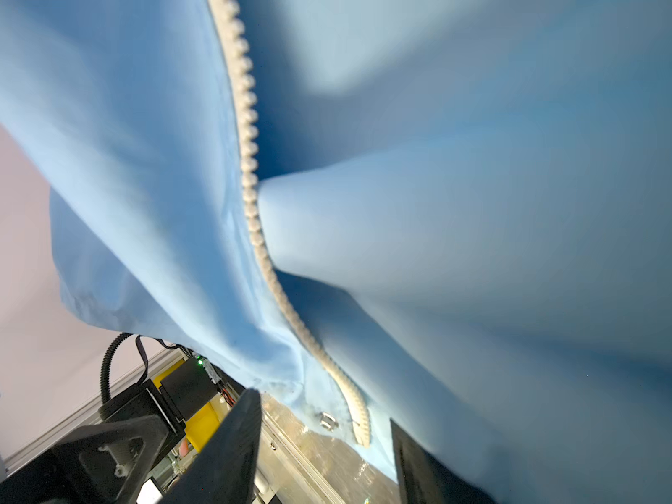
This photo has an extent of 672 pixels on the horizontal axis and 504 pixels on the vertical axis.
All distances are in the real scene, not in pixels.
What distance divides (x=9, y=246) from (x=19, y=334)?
151 mm

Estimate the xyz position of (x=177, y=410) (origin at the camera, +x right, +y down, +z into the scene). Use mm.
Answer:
(-202, 188, 356)

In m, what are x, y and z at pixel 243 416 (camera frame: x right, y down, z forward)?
(-0.027, 0.045, 0.083)

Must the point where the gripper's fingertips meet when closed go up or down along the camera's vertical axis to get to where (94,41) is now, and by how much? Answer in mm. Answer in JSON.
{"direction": "up", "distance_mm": 82}

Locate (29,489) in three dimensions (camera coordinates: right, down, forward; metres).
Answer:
(-0.184, 0.133, 0.166)

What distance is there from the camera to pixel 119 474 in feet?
0.612

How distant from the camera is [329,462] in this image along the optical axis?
0.234m

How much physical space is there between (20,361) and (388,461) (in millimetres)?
690

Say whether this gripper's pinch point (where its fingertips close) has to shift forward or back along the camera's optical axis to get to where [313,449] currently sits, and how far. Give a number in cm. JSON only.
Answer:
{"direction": "forward", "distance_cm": 15.5}

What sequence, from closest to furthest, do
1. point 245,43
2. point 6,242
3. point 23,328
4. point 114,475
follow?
1. point 245,43
2. point 114,475
3. point 6,242
4. point 23,328

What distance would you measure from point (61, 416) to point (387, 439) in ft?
2.573

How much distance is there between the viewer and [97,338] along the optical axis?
562 mm

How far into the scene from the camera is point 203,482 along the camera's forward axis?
6.3 cm

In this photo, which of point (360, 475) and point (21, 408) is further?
point (21, 408)

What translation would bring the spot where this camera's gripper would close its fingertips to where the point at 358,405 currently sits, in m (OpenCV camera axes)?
(0.012, 0.000, 0.000)

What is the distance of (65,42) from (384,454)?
13.8 cm

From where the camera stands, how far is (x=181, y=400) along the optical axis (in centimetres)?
36.2

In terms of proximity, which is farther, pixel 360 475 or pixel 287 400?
pixel 360 475

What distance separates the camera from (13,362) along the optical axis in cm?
47.0

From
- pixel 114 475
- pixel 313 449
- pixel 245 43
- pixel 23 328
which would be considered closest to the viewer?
pixel 245 43

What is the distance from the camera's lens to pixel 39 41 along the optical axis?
0.046 meters

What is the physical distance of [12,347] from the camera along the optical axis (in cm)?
46.2

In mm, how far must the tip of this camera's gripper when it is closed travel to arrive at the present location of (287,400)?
26

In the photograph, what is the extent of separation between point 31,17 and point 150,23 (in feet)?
0.066

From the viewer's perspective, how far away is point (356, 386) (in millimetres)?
93

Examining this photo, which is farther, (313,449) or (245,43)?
(313,449)

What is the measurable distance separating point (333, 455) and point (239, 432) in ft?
0.545
